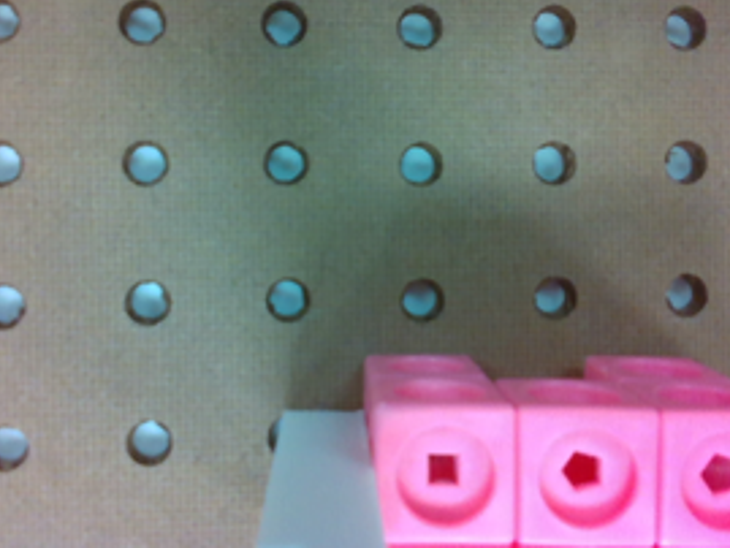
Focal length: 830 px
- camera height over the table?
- 154 millimetres
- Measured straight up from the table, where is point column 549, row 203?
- 0 millimetres
